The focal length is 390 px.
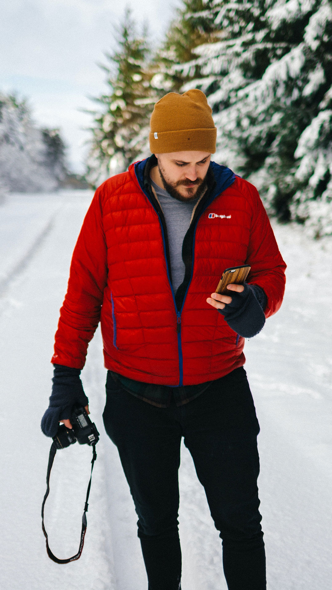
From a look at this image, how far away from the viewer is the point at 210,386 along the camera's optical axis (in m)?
1.47

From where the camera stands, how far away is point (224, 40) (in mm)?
9078

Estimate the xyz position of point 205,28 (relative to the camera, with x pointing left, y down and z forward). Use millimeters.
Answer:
(-1114, -7514, 11109)

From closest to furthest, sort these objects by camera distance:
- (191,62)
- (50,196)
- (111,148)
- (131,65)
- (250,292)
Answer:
(250,292)
(191,62)
(131,65)
(111,148)
(50,196)

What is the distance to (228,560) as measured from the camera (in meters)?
1.37

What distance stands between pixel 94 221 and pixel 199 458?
96 centimetres

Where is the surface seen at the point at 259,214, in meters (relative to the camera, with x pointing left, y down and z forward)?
(-0.36, -0.31, 1.51)

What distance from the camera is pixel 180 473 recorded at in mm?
2375

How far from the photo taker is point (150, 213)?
145 centimetres

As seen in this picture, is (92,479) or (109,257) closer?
(109,257)

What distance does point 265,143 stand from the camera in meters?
8.49

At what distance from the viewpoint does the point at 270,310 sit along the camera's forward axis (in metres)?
1.47

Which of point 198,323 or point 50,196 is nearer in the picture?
point 198,323

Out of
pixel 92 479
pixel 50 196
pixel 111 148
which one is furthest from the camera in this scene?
pixel 50 196

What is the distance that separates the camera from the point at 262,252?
60.3 inches

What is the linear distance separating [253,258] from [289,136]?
6.68 m

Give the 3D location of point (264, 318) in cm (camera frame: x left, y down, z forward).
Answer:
(-34, 8, 135)

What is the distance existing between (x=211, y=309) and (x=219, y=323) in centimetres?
6

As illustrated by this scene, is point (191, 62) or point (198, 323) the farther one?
point (191, 62)

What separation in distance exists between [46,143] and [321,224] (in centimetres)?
4448

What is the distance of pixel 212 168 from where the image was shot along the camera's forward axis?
1.54 metres

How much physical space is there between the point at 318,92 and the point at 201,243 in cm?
694

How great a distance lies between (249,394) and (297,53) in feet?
21.2
